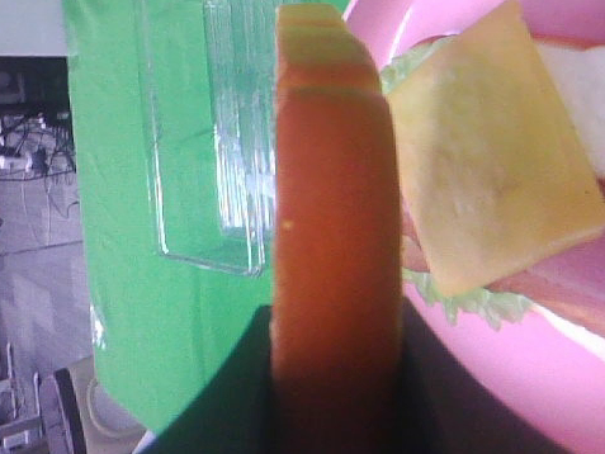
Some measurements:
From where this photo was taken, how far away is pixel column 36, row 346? ~4.126 m
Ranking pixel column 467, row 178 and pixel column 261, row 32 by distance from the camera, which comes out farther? Pixel column 261, row 32
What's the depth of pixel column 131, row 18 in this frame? ~0.575 m
